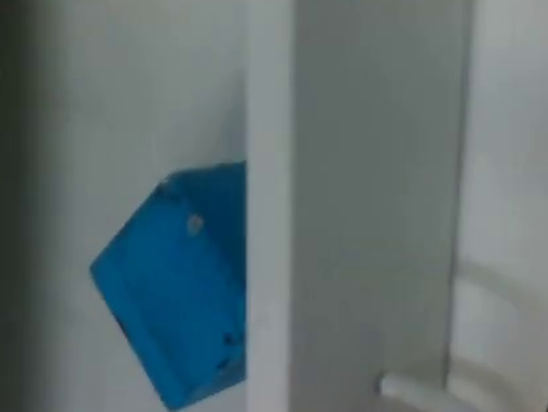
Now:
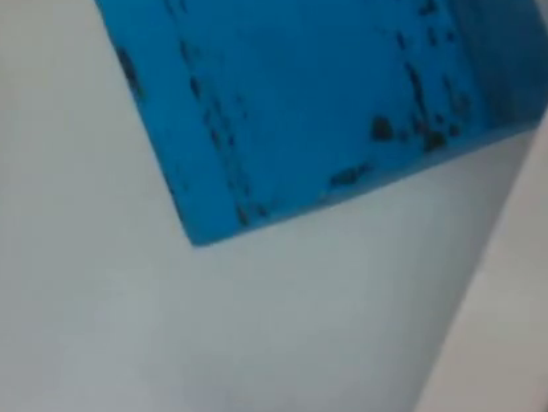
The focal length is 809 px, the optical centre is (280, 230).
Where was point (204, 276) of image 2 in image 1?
out of view
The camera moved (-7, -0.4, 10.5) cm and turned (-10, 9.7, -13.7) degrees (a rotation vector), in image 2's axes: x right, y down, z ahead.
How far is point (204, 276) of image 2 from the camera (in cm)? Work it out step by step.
In image 1: out of view, so can't triangulate
Depth by eye ≈ 20.3 cm
